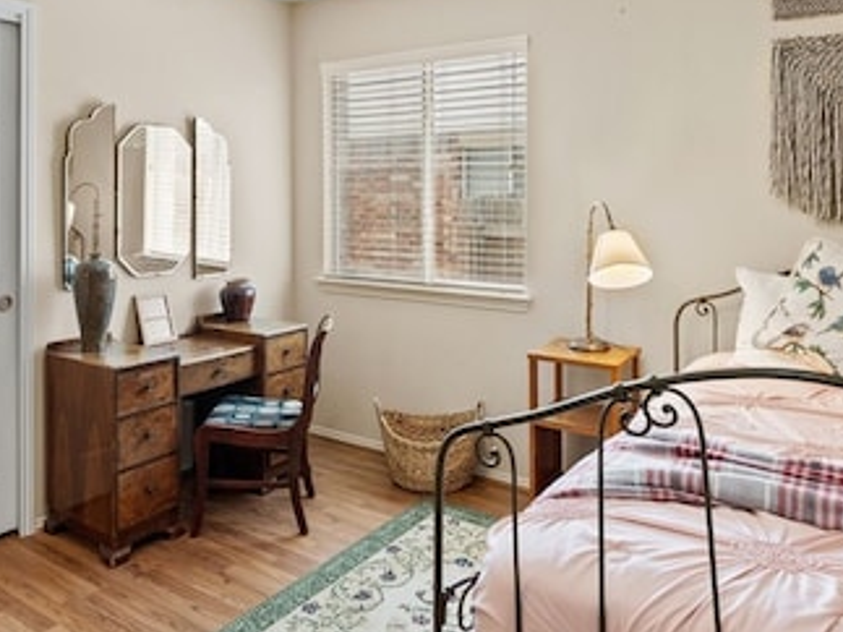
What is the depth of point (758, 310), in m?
2.832
